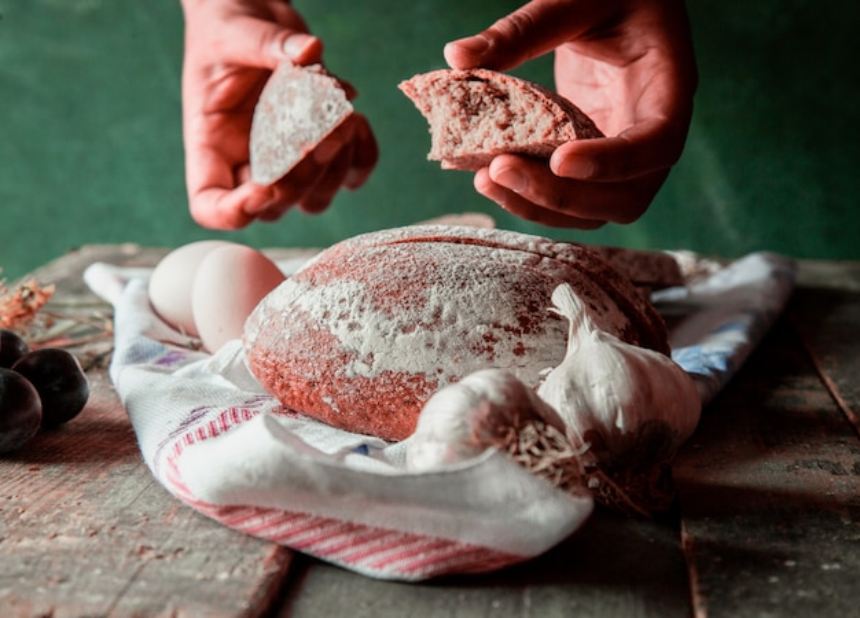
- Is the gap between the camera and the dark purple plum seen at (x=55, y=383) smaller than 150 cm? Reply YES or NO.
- YES
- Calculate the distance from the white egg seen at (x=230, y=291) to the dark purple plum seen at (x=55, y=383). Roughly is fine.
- 13 cm
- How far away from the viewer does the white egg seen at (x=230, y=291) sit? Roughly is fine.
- 83 cm
